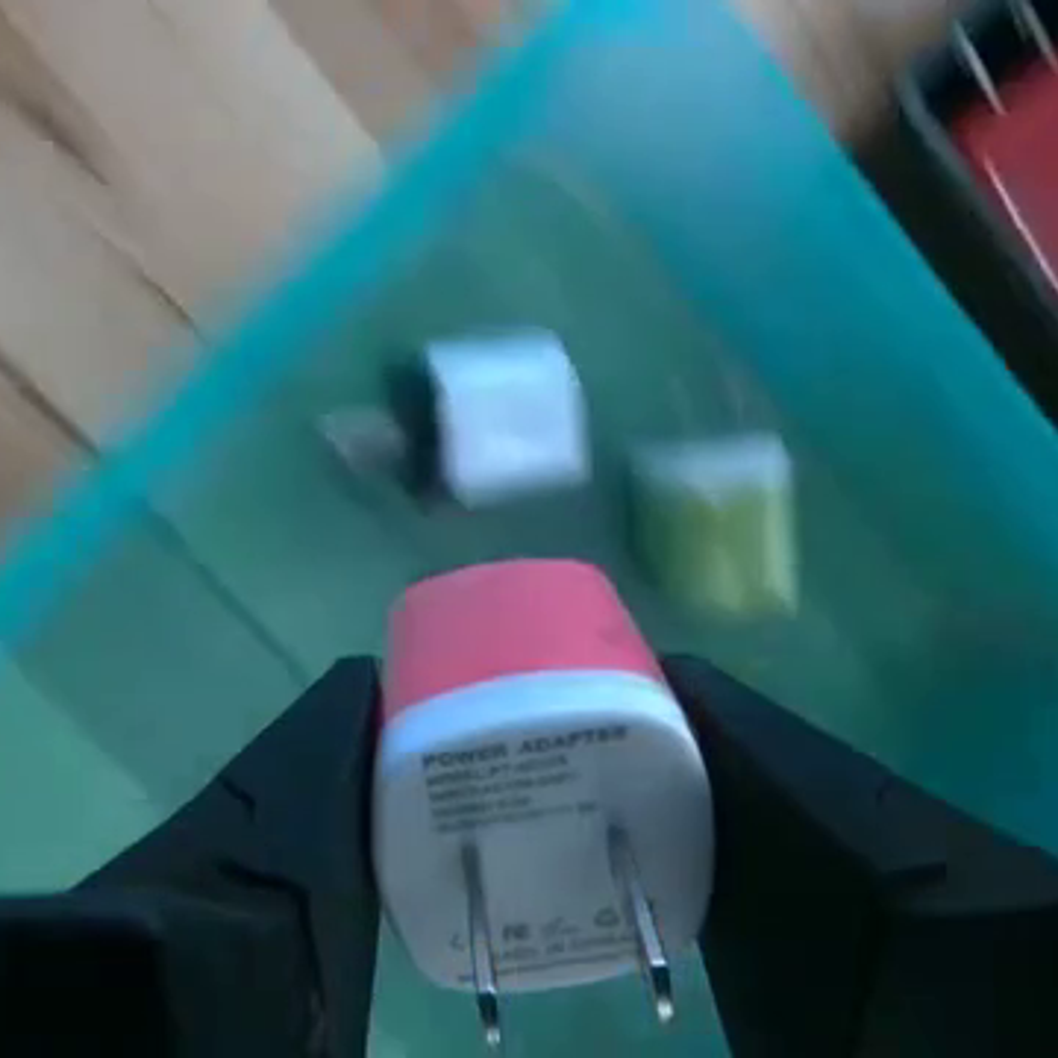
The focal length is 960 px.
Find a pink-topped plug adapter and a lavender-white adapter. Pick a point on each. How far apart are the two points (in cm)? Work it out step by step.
Pink-topped plug adapter: at (539, 771), depth ≈ 7.9 cm
Lavender-white adapter: at (501, 412), depth ≈ 19.0 cm
Gap in the image plane ≈ 4.3 cm
Depth gap = 19.0 - 7.9 = 11.1 cm
Straight-line distance = √(gap in the image plane² + depth gap²) = √(4.3² + 11.1²) = 11.9 cm
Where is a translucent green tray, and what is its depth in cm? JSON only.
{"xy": [959, 589], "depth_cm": 24.2}
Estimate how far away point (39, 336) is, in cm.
20.0
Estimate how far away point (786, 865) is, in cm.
7.3
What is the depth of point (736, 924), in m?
0.082
